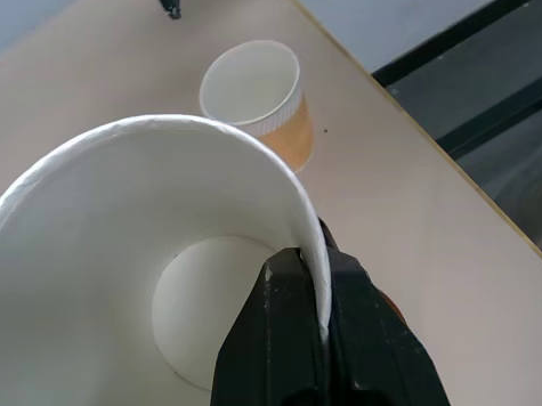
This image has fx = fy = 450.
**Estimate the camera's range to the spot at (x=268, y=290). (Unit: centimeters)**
Roughly 7.0 cm

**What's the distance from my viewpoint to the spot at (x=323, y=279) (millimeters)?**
Roughly 70 mm

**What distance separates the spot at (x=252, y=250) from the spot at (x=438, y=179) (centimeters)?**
Roughly 22.8 cm

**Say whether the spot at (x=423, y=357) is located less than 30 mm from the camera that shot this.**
Nope

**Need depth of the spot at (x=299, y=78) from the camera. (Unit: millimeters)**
Roughly 295 mm

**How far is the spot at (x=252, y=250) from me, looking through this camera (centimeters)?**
Roughly 13.4 cm

